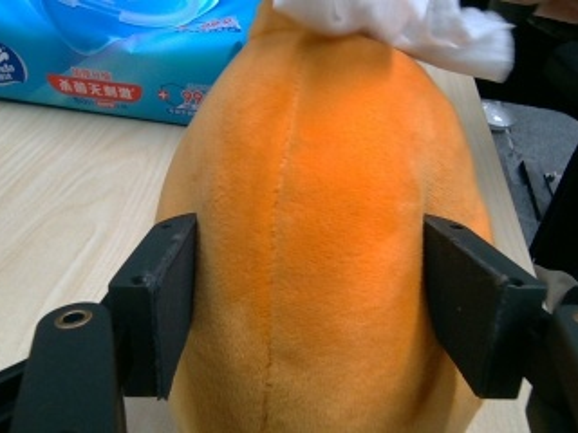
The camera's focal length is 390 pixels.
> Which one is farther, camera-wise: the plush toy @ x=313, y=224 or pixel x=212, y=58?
pixel x=212, y=58
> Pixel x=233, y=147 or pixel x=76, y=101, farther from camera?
pixel x=76, y=101
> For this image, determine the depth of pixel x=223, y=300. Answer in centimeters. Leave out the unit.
8.4
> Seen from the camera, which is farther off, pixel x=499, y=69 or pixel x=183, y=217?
pixel x=499, y=69
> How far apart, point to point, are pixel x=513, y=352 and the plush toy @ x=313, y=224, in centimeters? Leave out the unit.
4.4
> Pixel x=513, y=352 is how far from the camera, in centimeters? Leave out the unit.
7.2
